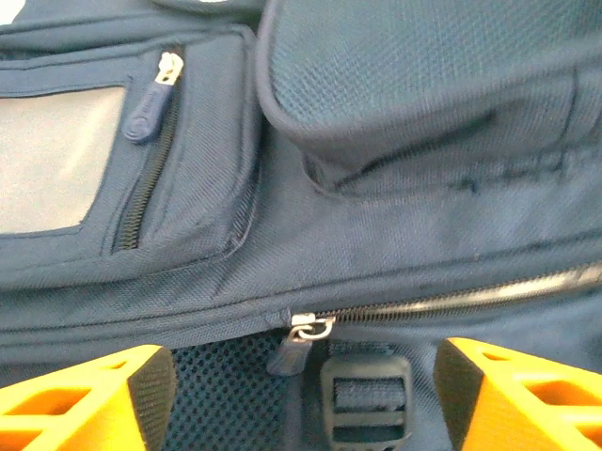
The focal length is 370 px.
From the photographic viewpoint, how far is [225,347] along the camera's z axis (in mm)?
148

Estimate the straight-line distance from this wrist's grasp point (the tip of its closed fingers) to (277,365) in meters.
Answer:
0.051

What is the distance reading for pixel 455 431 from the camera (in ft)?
0.274

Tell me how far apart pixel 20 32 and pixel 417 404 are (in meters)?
0.275

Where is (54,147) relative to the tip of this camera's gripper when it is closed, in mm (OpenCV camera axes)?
(-117, -70, 79)

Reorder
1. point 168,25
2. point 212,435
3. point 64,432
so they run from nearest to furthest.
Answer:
point 64,432, point 212,435, point 168,25

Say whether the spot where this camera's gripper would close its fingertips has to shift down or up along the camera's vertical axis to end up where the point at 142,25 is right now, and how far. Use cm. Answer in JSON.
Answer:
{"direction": "up", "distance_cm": 13.9}

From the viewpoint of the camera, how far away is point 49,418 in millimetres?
60

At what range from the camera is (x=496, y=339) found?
139 millimetres

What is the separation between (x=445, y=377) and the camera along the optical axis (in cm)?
8.8

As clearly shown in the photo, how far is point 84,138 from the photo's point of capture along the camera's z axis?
0.172 m

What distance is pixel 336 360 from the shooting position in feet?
0.466

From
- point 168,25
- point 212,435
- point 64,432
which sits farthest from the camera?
point 168,25

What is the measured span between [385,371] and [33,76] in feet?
0.737

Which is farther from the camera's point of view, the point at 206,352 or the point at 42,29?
the point at 42,29

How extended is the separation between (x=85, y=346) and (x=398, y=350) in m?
0.118

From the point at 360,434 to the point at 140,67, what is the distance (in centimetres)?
19.6

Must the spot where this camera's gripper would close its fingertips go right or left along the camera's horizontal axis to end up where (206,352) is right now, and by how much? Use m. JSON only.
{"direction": "left", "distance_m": 0.037}

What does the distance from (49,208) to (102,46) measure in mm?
100

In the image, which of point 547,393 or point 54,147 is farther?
point 54,147

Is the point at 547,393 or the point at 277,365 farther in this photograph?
the point at 277,365

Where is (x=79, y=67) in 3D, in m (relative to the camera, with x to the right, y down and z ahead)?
(-0.115, -0.082, 0.191)

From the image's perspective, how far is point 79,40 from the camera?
195 mm

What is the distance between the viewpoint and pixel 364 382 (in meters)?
0.141

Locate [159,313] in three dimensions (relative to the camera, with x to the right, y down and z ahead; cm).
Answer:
(-4.8, 3.1, 12.7)

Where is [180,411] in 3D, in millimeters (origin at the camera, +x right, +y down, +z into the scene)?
(-45, 72, 140)
